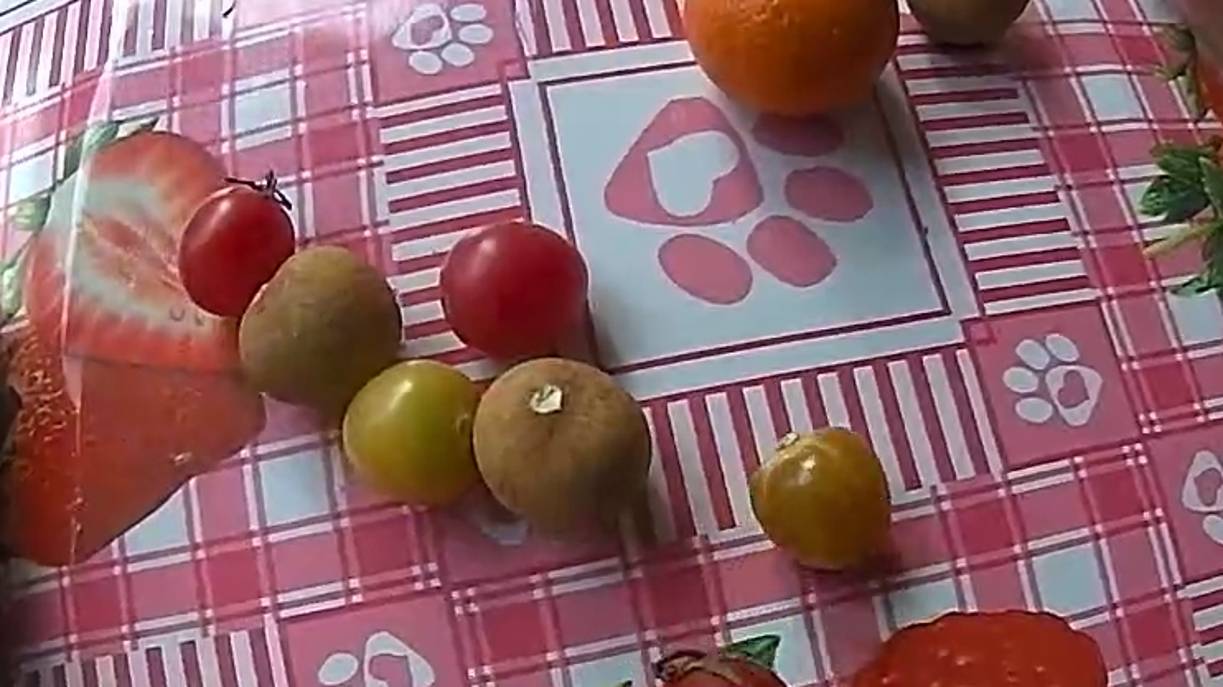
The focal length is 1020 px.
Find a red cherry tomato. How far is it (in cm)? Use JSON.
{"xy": [515, 282], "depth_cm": 15.4}
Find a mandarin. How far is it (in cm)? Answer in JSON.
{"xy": [788, 7], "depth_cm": 15.6}
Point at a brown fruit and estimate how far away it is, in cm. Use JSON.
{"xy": [322, 327], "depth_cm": 14.4}
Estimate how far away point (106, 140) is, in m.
0.167
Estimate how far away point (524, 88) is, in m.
0.181
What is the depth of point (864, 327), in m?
0.178
